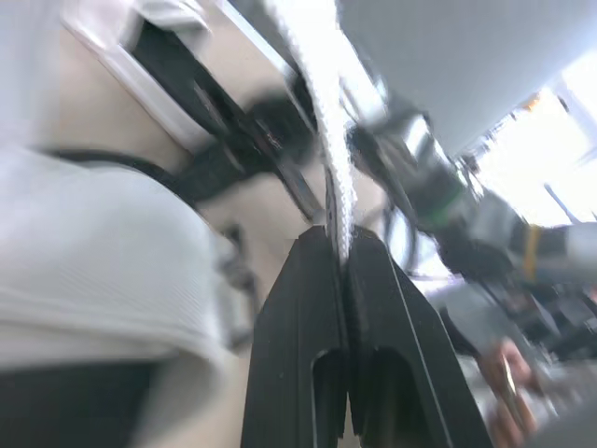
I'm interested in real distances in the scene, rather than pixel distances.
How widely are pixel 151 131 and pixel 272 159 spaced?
0.123 m

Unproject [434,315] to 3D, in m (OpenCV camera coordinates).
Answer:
(0.023, 0.016, 0.063)

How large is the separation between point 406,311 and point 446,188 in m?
0.261

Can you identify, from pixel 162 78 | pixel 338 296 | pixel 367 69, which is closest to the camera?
pixel 338 296

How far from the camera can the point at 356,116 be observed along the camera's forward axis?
0.578 feet

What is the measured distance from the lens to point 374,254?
7.4 cm

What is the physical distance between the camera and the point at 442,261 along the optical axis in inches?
13.85

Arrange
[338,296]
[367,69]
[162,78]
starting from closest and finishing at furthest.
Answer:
[338,296]
[367,69]
[162,78]

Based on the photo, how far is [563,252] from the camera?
0.310 m

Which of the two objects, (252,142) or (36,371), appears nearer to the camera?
(36,371)

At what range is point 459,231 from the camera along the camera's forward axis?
321 millimetres

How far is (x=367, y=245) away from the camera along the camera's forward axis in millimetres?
76

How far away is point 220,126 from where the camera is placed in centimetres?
25.9

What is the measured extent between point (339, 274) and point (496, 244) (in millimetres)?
301

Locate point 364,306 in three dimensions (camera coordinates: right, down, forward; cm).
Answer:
(1.1, 1.5, 6.3)

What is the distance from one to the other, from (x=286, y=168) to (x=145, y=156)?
0.114 m

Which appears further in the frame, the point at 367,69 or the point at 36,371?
the point at 367,69

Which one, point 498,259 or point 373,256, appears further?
point 498,259

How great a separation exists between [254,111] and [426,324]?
0.178 m

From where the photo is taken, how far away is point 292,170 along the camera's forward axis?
218mm

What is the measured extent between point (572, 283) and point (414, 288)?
325 mm

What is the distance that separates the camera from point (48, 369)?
9.8 centimetres

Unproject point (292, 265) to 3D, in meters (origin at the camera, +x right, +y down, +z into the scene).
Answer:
(-0.002, 0.009, 0.072)
